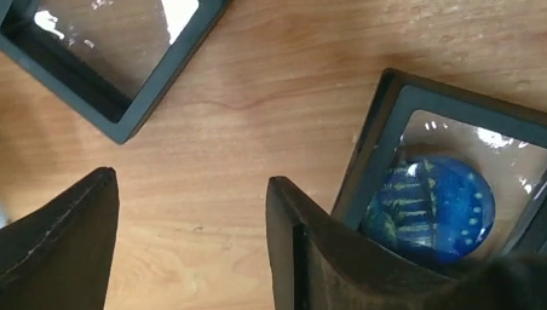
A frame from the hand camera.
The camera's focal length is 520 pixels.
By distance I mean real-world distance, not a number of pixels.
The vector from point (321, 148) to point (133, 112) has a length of 71 millimeters.
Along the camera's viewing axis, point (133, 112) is 182 millimeters out.
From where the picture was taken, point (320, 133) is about 197 millimeters away.
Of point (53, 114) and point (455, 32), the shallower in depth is point (455, 32).
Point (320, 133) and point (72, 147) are 107 millimeters apart.
